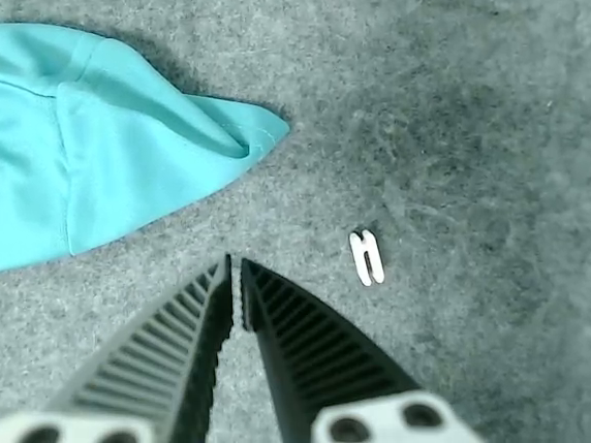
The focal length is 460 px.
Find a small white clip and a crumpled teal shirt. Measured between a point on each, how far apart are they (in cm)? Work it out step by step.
Small white clip: pixel (364, 256), depth ≈ 18.5 cm
Crumpled teal shirt: pixel (64, 164), depth ≈ 18.2 cm
Difference across the image ≈ 12.3 cm
Depth difference = 18.5 - 18.2 = 0.3 cm
Total distance = sqrt(difference across the image^2 + depth difference^2) = sqrt(12.3^2 + 0.3^2) = 12.3 cm
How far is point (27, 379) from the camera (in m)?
0.204
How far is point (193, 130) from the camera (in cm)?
17.3
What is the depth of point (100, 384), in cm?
8.4
